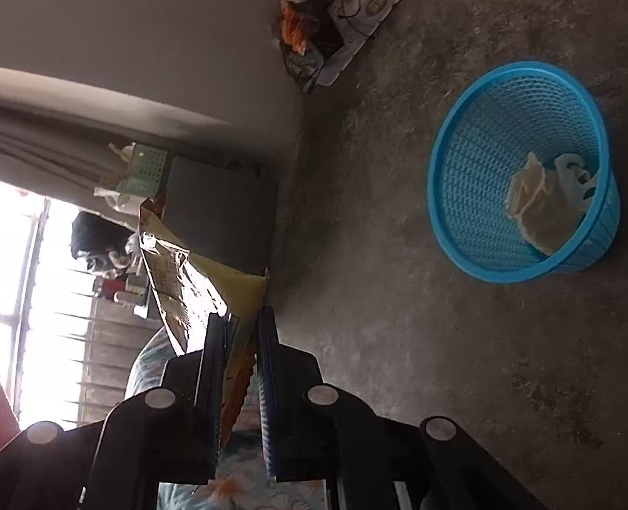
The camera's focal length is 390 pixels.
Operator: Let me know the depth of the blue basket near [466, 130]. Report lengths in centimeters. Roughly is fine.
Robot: 47 cm
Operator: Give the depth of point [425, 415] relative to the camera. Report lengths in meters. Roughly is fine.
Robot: 0.67 m
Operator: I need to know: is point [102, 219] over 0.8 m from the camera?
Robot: yes
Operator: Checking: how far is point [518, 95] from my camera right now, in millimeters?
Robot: 414 mm
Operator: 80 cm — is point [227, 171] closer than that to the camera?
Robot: no
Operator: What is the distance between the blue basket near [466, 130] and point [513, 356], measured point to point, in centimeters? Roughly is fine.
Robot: 35 cm
